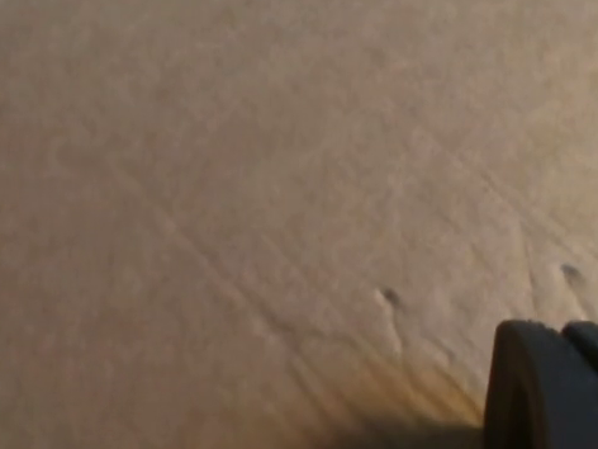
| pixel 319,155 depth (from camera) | 6.2 in. |
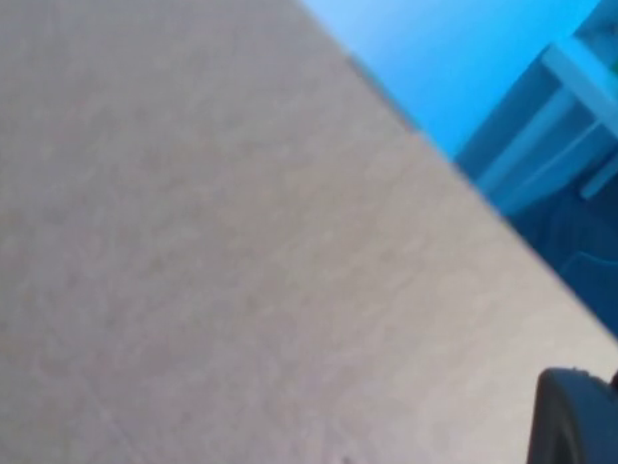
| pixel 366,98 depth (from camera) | 15.4 in. |
